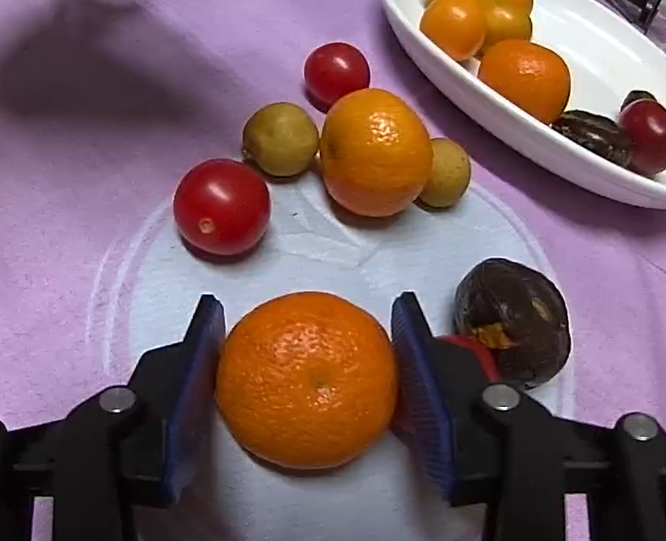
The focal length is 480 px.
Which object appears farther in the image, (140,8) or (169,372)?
(140,8)

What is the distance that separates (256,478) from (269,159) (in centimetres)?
10.5

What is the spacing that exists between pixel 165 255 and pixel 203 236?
0.059 ft

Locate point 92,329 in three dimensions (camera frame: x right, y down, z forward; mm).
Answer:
(-68, 19, 127)

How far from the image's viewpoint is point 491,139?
21.6 cm

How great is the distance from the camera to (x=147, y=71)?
0.190 metres

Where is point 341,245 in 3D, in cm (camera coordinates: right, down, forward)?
(0.3, -0.9, 16.6)

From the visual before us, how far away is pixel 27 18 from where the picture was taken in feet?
0.635

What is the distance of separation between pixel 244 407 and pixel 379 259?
0.258 ft

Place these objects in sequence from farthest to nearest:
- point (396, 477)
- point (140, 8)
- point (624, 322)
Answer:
point (140, 8) > point (624, 322) > point (396, 477)

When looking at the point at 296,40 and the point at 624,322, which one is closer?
the point at 624,322

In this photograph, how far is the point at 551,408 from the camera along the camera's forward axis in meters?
0.147

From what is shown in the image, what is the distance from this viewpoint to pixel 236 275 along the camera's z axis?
0.150 metres

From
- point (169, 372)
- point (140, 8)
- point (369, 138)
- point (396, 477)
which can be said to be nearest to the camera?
point (169, 372)

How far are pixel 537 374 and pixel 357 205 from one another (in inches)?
3.15

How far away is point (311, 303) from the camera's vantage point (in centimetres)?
11.5

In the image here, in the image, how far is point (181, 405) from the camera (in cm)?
8.3

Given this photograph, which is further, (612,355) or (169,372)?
(612,355)

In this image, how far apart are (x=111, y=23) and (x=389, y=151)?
0.548 ft

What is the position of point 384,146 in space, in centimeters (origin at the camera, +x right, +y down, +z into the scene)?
(1.7, -3.9, 14.8)

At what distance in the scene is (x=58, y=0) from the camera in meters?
0.207

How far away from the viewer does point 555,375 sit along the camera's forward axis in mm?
140

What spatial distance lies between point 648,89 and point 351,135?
0.922 ft
